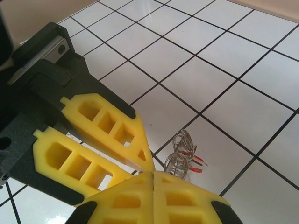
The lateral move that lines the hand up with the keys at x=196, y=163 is 6.3 cm to the right.
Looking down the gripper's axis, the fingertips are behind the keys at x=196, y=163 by 13.2 cm.
